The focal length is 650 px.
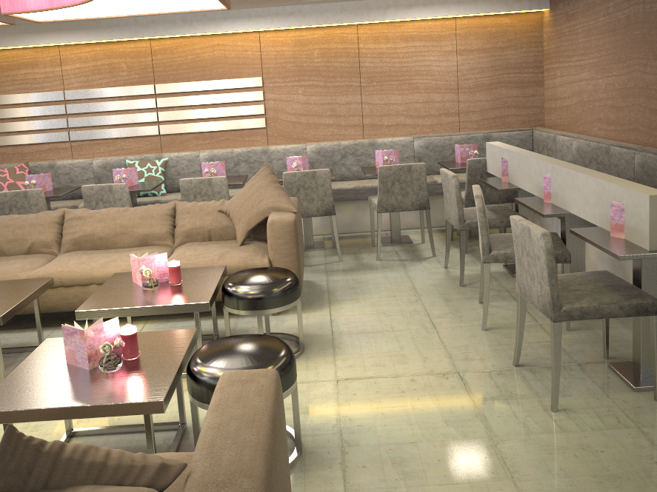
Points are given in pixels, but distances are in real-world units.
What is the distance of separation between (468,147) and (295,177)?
162 cm

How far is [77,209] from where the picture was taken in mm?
4576

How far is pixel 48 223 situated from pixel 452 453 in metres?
3.21

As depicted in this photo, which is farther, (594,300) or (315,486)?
(594,300)

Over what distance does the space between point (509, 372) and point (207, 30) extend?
436 cm

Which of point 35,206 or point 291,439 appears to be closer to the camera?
point 291,439

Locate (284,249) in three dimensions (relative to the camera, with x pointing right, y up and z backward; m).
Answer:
(-0.27, -0.02, -4.03)

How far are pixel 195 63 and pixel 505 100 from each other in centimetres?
310

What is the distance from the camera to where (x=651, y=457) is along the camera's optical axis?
2.49m

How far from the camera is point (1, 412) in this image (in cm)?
223

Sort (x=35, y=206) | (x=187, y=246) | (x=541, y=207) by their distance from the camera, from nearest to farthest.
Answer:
(x=541, y=207) < (x=187, y=246) < (x=35, y=206)

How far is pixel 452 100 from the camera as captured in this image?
6453 mm

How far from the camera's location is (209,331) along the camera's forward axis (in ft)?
13.1

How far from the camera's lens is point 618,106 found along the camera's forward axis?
4937 mm

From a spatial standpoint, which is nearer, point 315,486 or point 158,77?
point 315,486

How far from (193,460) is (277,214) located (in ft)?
8.95

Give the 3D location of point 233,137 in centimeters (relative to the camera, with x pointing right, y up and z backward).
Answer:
(-95, 109, -648)

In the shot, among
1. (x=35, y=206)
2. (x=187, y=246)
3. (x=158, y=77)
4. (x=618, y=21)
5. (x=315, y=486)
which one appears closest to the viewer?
(x=315, y=486)

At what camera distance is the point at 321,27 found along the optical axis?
6240 mm

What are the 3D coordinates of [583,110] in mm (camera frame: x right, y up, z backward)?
(2185, 1162, -5585)

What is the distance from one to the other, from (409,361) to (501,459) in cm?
93

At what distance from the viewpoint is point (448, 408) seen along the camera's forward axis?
292 cm

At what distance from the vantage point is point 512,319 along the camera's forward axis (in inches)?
152
